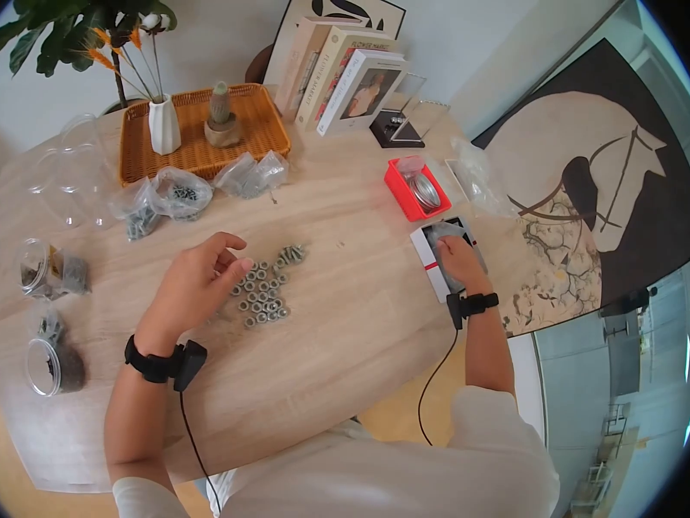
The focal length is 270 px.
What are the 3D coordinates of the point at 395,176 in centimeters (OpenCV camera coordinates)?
(11.5, -18.3, 56.7)

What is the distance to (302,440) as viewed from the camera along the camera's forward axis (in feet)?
1.188

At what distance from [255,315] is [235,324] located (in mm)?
35

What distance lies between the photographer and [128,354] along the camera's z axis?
0.664 feet

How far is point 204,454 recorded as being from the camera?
28.3cm

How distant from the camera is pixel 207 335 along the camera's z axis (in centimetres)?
34.8

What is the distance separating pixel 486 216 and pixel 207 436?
0.861 metres

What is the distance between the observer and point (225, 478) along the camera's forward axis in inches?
12.64

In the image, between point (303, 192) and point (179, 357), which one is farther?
point (303, 192)

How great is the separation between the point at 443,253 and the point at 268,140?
44.3 centimetres

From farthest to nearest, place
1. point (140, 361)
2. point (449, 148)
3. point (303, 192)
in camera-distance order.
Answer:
point (449, 148) > point (303, 192) > point (140, 361)

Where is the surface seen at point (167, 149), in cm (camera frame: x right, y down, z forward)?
(-33.5, -21.2, 39.1)

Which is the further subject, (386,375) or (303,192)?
(303,192)

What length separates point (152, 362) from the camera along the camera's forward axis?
0.213 meters

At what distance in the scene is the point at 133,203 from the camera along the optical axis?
1.030ft

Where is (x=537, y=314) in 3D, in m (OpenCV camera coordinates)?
(1.139, 0.324, 1.233)

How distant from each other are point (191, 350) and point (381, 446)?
29.4cm

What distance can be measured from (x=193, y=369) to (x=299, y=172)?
1.382ft

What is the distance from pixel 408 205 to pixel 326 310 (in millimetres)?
299

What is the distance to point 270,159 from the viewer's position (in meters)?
0.435

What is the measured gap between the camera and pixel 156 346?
0.214m

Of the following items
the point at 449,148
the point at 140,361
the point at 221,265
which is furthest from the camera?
the point at 449,148
